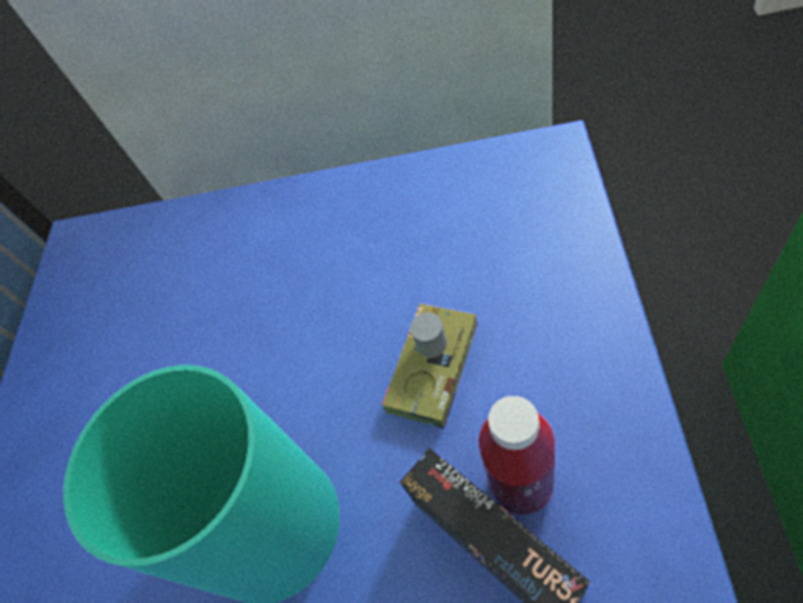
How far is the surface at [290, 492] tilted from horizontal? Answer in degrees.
90

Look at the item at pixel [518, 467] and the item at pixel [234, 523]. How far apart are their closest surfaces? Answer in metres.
0.125

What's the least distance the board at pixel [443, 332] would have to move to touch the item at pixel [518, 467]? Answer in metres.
0.052

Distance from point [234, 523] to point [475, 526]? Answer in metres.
0.164

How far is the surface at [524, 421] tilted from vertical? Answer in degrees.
90

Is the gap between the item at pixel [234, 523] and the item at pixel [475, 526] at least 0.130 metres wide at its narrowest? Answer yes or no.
No.

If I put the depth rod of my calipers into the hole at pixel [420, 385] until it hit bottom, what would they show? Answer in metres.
0.004

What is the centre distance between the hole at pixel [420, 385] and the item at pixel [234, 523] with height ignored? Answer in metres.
0.169

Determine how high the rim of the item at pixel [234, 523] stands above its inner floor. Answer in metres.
0.173

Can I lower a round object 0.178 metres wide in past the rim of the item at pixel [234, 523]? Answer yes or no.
No.

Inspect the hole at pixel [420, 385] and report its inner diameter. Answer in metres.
0.027

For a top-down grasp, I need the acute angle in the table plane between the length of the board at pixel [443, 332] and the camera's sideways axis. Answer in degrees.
71

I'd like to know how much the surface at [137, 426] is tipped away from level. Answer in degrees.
90

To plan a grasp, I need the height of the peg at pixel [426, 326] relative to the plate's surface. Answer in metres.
0.032

